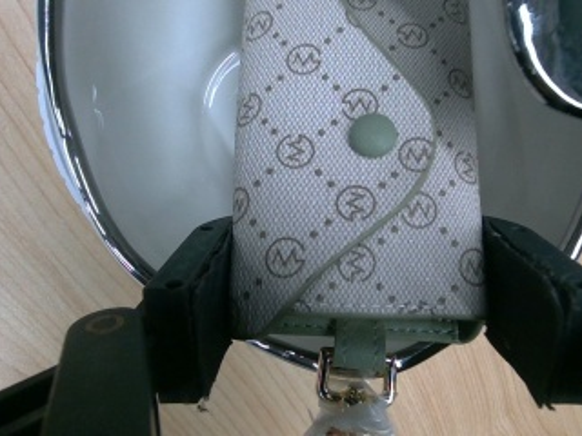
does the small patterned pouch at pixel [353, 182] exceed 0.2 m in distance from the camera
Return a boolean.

false

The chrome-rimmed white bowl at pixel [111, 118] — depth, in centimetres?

10.6

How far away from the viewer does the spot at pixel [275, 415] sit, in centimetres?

19.3

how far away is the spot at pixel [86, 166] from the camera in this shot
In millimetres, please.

93

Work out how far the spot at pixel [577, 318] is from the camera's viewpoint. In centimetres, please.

5.9

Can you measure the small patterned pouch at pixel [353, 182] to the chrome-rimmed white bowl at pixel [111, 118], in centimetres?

6.7

